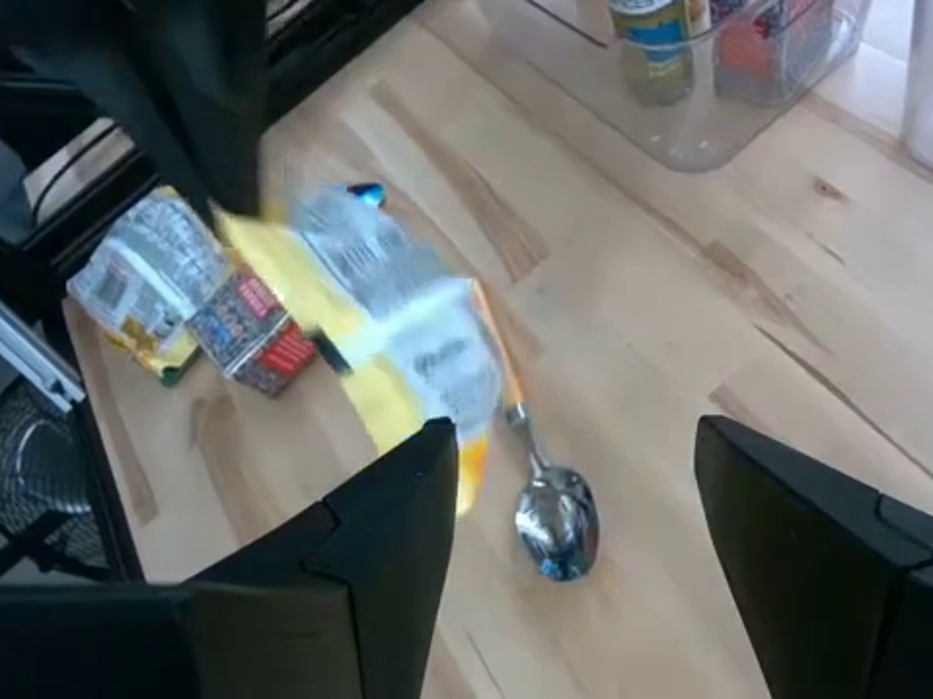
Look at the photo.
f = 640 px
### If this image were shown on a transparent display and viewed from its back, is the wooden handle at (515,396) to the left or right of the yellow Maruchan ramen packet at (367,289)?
left

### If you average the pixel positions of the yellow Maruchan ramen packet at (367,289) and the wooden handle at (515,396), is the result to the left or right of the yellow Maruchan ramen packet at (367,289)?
right

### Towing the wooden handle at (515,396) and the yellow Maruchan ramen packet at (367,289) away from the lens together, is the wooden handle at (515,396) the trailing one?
no

